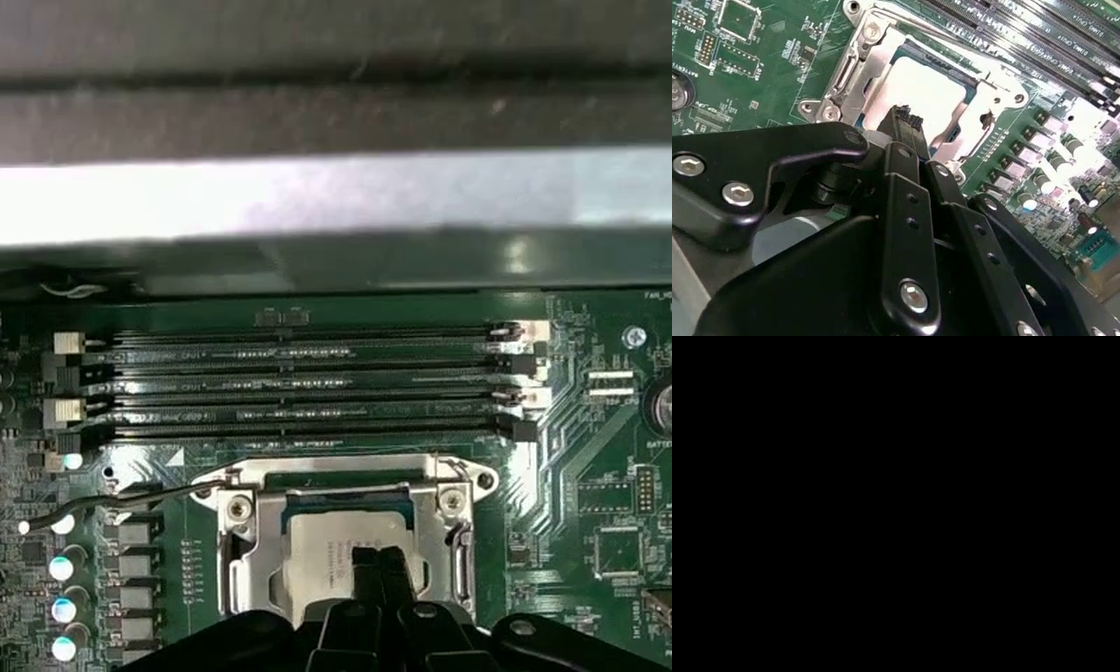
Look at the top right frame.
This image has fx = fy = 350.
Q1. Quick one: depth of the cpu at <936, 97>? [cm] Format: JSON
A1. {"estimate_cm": 16.7}

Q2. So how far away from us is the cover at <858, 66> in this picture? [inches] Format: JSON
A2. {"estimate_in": 6.3}

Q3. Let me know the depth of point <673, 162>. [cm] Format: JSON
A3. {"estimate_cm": 7.0}

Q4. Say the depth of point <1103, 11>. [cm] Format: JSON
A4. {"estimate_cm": 15.6}

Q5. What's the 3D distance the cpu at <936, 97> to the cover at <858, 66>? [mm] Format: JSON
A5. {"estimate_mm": 40}

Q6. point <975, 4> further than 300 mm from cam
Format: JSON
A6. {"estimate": false}

